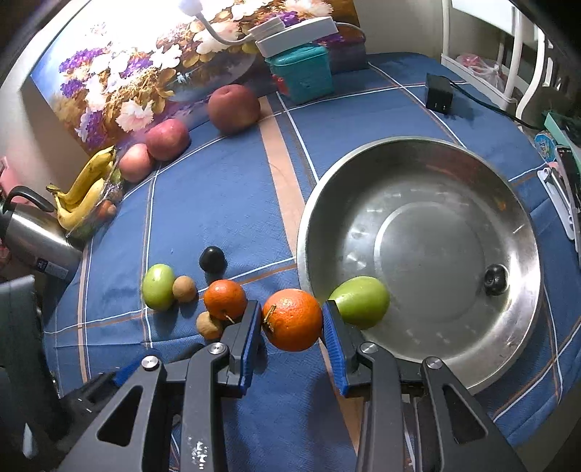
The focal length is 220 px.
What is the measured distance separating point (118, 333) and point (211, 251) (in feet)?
0.66

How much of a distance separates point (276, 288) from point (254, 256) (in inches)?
1.55

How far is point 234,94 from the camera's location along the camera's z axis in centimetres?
24.4

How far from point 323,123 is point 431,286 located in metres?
0.23

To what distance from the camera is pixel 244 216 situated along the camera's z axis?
0.23 m

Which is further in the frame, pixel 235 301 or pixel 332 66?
pixel 332 66

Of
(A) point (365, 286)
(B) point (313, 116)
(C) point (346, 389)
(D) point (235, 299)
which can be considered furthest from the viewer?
(B) point (313, 116)

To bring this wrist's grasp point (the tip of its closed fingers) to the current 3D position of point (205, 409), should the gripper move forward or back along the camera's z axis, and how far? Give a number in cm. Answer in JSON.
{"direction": "back", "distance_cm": 8.1}

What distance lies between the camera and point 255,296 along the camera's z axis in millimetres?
196

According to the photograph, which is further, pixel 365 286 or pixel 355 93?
pixel 355 93

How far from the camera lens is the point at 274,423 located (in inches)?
5.80

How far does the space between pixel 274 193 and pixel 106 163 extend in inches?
12.80

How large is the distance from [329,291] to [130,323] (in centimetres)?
25.3

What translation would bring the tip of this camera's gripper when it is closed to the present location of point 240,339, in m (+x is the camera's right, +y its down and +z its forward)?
(-0.021, 0.000, -0.045)

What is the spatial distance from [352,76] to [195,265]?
39.1 cm

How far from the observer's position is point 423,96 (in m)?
0.24

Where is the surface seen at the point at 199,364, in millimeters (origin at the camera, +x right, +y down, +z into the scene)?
(-32, 41, 68)

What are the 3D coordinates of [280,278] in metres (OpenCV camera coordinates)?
(-0.008, 0.026, 0.195)

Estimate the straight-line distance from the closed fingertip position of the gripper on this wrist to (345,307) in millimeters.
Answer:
34

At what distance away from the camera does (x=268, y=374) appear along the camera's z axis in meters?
0.17

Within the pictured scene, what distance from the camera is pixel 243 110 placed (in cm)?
25.8

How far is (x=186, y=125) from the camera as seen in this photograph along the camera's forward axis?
0.33 metres

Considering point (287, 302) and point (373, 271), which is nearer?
point (287, 302)

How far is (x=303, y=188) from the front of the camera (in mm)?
225

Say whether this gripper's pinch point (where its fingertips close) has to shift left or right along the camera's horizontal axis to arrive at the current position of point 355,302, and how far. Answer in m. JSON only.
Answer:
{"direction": "right", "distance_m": 0.040}

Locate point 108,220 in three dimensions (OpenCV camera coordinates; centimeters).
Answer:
(-34.9, -5.5, 32.1)

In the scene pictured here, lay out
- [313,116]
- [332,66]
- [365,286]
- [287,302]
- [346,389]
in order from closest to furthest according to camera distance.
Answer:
[346,389] < [287,302] < [365,286] < [313,116] < [332,66]
